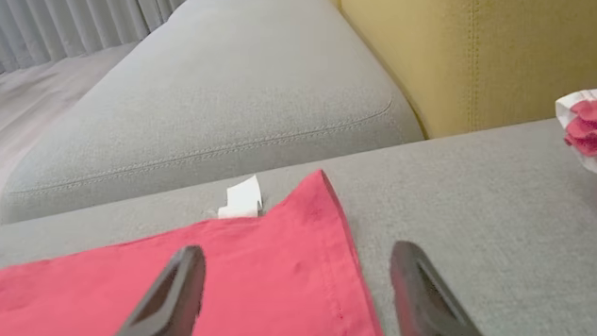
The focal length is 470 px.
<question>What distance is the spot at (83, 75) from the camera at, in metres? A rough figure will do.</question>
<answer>2.97 m.</answer>
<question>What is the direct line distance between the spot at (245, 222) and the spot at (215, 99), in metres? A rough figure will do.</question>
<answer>0.37 m.</answer>
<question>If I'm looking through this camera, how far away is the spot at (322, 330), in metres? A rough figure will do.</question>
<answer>0.20 m.</answer>
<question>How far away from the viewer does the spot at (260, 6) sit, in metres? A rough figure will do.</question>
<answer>1.25 m.</answer>
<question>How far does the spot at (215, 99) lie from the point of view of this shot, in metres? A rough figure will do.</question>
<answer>0.63 m.</answer>
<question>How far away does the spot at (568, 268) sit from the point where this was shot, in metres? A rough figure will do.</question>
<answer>0.21 m.</answer>
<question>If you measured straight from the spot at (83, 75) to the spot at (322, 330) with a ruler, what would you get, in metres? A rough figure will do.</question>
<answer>3.16 m.</answer>
